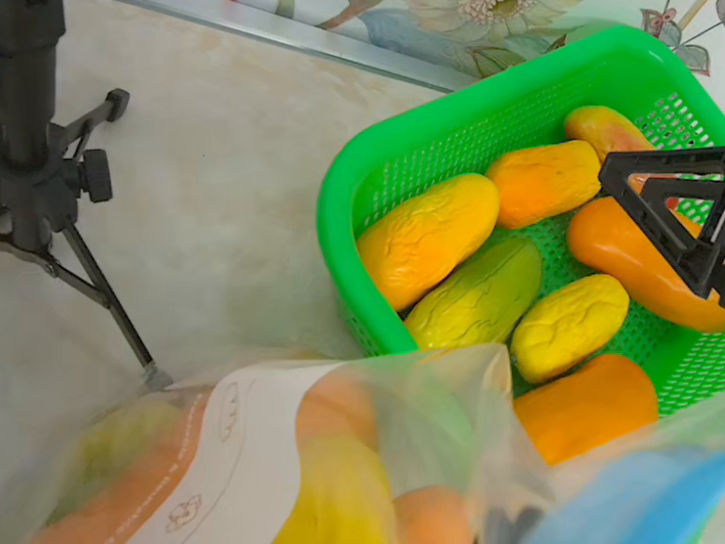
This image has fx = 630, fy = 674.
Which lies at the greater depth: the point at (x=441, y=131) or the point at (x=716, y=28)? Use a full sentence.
Between the point at (x=716, y=28) and the point at (x=441, y=131), the one that lies farther from the camera is the point at (x=716, y=28).
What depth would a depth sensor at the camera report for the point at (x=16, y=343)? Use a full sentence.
From where the picture was taken, the point at (x=16, y=343) is about 34.6 cm away.
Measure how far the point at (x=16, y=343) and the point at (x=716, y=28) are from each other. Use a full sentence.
distance from the point at (x=16, y=343) to the point at (x=716, y=28) is roughly 53.2 cm
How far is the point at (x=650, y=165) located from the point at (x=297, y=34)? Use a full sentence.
The straight-line distance between the point at (x=650, y=165) and the point at (x=297, y=34) is 30.7 cm.
